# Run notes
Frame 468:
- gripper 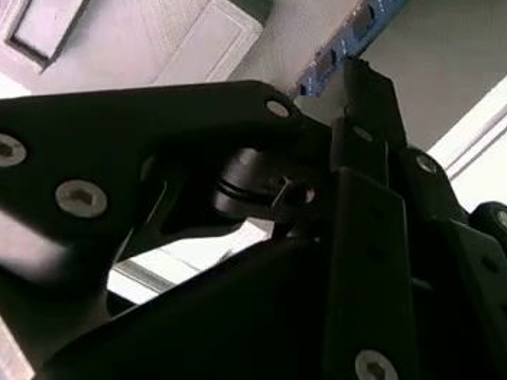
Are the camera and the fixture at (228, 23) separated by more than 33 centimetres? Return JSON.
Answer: {"estimate": false}
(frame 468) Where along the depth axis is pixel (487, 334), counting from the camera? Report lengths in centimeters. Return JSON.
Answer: {"estimate_cm": 8}
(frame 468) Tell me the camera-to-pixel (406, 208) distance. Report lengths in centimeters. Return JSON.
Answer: {"estimate_cm": 11}
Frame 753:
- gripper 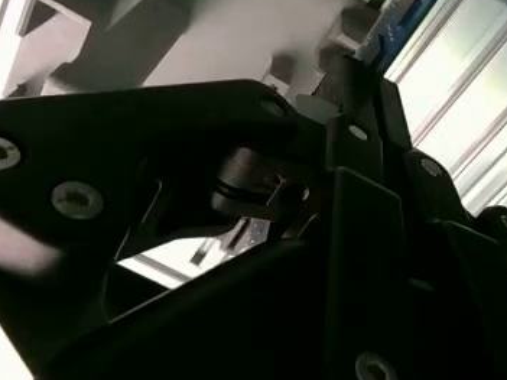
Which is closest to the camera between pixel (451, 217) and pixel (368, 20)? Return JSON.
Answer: {"estimate": "pixel (451, 217)"}
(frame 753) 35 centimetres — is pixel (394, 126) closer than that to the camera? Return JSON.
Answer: {"estimate": true}
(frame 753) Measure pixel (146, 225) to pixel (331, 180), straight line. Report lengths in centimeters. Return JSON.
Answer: {"estimate_cm": 3}
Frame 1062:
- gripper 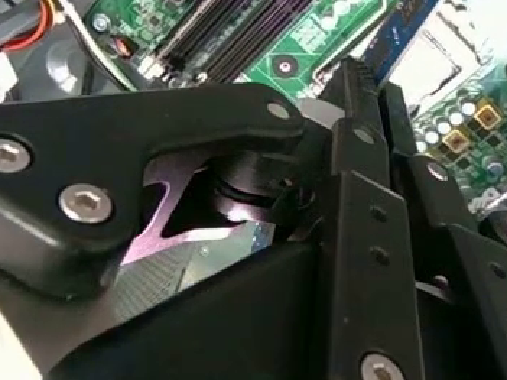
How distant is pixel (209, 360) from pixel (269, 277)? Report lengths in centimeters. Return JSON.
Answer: {"estimate_cm": 2}
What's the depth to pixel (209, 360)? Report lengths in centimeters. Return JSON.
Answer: {"estimate_cm": 7}
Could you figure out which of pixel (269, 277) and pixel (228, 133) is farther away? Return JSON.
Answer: {"estimate": "pixel (228, 133)"}
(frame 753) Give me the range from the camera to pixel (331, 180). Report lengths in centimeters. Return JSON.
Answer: {"estimate_cm": 10}
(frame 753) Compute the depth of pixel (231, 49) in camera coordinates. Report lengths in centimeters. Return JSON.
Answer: {"estimate_cm": 36}
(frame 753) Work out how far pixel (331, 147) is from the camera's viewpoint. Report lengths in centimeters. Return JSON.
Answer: {"estimate_cm": 11}
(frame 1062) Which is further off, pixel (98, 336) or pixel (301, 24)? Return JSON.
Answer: {"estimate": "pixel (301, 24)"}
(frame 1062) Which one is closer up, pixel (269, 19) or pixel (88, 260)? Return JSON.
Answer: {"estimate": "pixel (88, 260)"}
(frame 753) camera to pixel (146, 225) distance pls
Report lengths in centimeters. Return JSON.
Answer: {"estimate_cm": 10}
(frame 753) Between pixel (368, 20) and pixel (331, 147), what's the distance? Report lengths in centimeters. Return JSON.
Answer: {"estimate_cm": 25}
